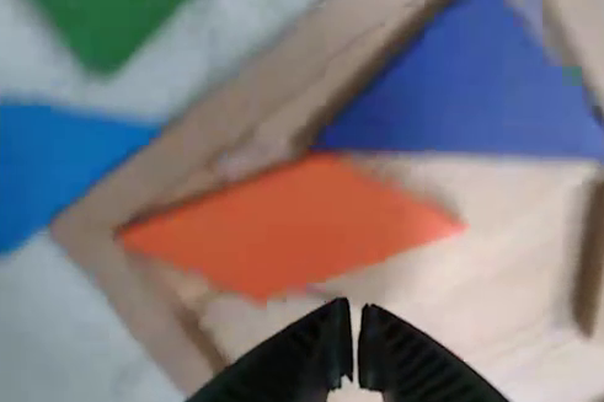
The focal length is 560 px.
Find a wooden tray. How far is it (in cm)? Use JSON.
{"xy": [255, 96], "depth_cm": 11.7}
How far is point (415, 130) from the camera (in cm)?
11.8
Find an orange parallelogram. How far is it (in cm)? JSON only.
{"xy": [287, 226], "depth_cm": 12.5}
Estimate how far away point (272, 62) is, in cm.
11.7
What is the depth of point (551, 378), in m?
0.14
